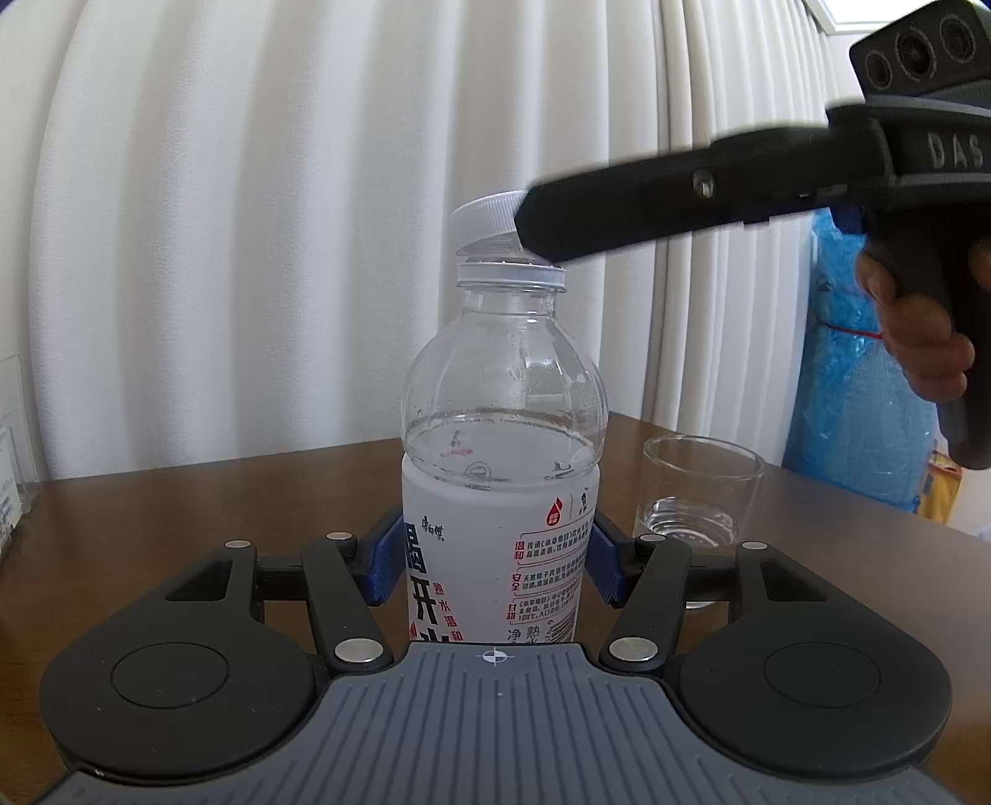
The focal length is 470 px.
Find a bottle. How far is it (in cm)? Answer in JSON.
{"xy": [501, 434], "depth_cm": 11.2}
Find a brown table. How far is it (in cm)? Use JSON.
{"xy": [186, 514], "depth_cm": 30.0}
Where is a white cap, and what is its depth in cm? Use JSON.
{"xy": [486, 220], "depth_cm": 11.5}
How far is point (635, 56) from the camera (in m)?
0.580
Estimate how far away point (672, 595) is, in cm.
7.6
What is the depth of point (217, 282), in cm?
37.2
